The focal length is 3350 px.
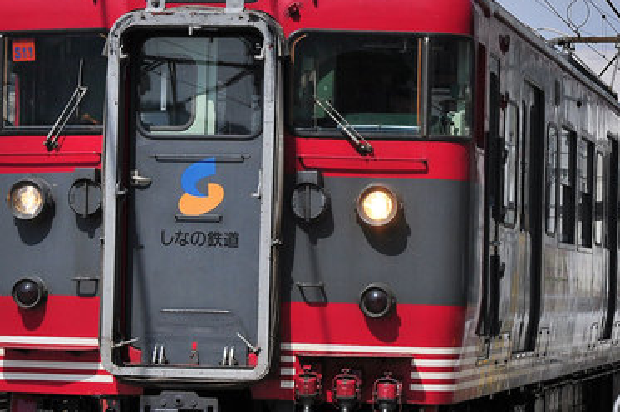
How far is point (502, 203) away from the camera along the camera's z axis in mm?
20012

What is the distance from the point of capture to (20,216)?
17.9 metres

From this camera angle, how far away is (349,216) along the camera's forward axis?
17.6 metres

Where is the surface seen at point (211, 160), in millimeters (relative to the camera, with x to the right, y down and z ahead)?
(-511, -238, 17519)

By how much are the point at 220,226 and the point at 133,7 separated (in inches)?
50.9

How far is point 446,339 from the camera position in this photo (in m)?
17.5

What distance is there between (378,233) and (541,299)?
5.52 metres

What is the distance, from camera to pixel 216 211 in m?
17.5

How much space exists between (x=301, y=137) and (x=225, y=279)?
35.1 inches

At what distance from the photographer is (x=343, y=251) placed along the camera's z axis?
1762 centimetres

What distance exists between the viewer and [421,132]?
58.0ft

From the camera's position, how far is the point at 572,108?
25441mm

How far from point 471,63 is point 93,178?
7.01ft

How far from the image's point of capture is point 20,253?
59.2 feet

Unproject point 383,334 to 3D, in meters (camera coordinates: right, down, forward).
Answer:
(0.38, 0.67, 17.49)

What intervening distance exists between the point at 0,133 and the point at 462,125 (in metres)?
2.52

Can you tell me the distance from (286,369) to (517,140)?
4.02m

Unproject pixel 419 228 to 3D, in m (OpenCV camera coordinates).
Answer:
(0.58, 0.12, 17.62)
